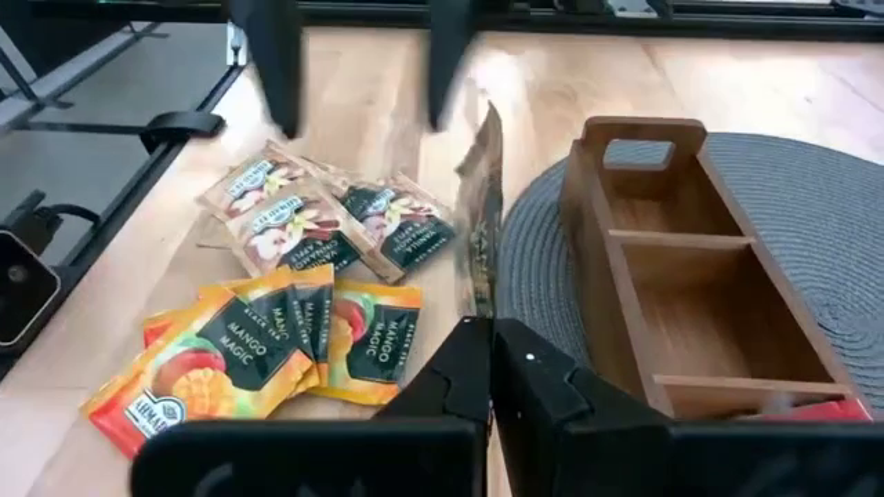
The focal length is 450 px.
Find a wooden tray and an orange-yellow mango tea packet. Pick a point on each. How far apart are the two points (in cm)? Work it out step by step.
Wooden tray: pixel (707, 340), depth ≈ 22.1 cm
Orange-yellow mango tea packet: pixel (376, 309), depth ≈ 23.5 cm
Gap in the image plane ≈ 16.6 cm
Depth gap = 23.5 − 22.1 = 1.4 cm
Distance = √(gap in the image plane² + depth gap²) = √(16.6² + 1.4²) = 16.7 cm
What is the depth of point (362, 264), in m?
0.256
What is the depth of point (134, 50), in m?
2.340
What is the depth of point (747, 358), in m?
0.206
